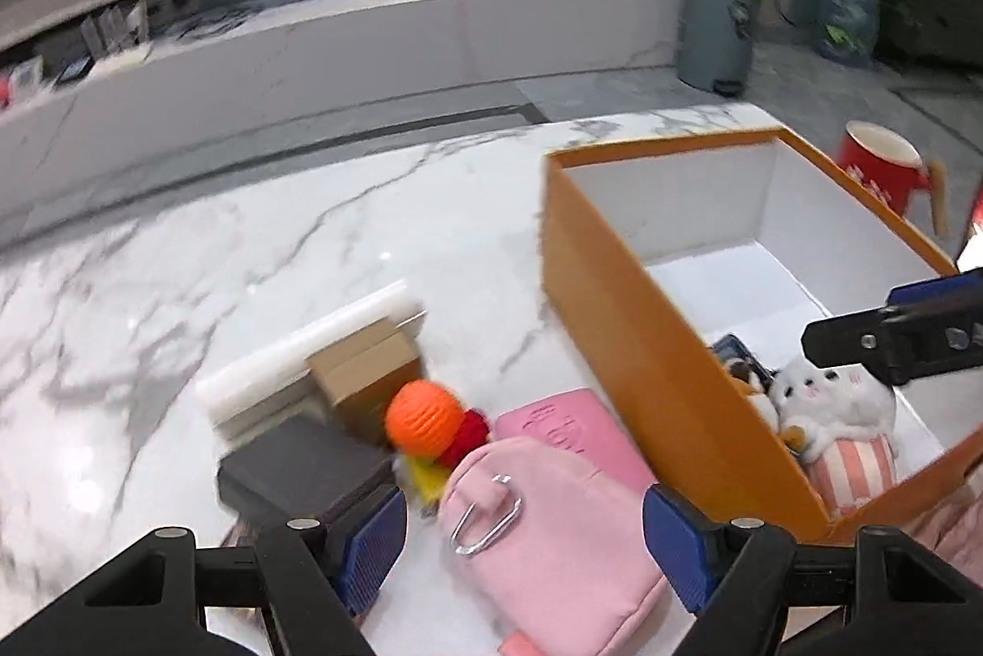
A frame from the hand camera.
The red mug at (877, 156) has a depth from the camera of 49.4 centimetres.
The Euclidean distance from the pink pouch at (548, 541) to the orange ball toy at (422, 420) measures 9.2 centimetres.
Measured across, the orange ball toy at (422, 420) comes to 3.9 centimetres.
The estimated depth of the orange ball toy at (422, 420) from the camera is 31.8 centimetres.
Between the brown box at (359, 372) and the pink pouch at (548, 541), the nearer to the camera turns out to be the pink pouch.
